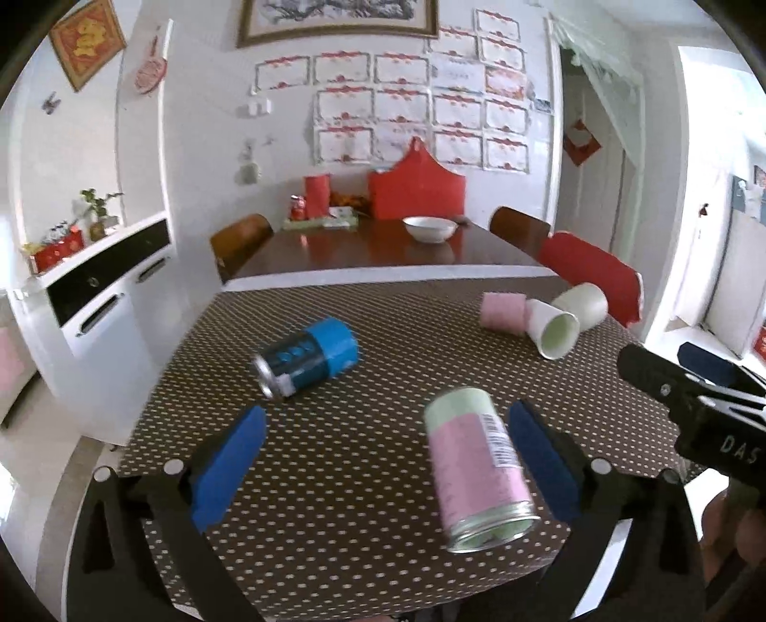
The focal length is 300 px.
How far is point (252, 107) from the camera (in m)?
1.033
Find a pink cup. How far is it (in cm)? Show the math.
Pixel: (503, 312)
Edges: (503, 331), (506, 292)
Size in the image = sqrt((506 - 503)^2 + (331 - 292)^2) = 39 px
True size: about 6.0 cm
Depth = focal length * true size / size in the image = 300 * 6.0 / 39 = 46.2 cm
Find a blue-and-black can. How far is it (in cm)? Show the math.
Pixel: (323, 350)
Edges: (293, 334), (317, 382)
Size in the image = sqrt((317 - 293)^2 + (382 - 334)^2) = 54 px
True size: about 6.1 cm
Depth = focal length * true size / size in the image = 300 * 6.1 / 54 = 33.9 cm
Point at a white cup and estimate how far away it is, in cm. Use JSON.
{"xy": [554, 329], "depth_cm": 39.6}
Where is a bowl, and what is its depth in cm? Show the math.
Pixel: (426, 229)
Edges: (406, 228), (455, 231)
Size in the image = sqrt((455 - 406)^2 + (231 - 228)^2) = 49 px
True size: about 15.4 cm
Depth = focal length * true size / size in the image = 300 * 15.4 / 49 = 94.3 cm
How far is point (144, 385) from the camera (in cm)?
100.6
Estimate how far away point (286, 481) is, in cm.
23.5
